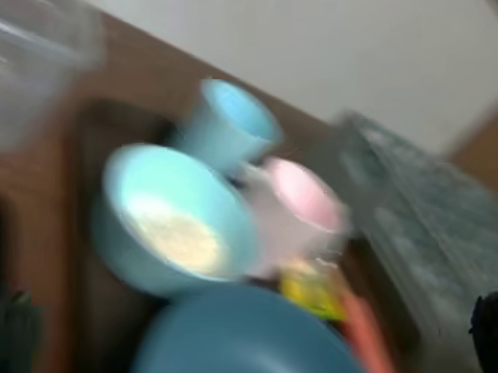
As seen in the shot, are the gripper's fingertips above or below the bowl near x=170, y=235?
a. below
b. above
a.
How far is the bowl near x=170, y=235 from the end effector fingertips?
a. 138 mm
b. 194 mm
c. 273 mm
c.
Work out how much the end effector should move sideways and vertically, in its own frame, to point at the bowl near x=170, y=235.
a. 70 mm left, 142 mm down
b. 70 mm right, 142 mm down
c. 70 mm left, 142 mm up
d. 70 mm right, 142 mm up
a.
